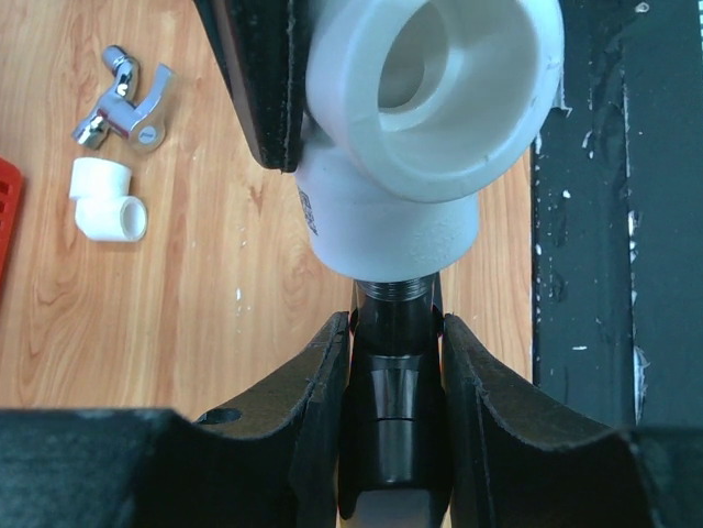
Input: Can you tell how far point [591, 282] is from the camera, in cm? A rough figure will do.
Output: Approximately 30 cm.
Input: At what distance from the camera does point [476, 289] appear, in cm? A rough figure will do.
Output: I'd say 32 cm.
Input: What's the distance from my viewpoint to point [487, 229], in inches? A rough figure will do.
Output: The camera is 13 in from point [487, 229].
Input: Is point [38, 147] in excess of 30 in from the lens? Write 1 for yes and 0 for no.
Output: 0
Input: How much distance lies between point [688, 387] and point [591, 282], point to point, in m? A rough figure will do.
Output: I get 0.09 m.
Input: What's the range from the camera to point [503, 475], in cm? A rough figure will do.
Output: 7 cm from the camera.
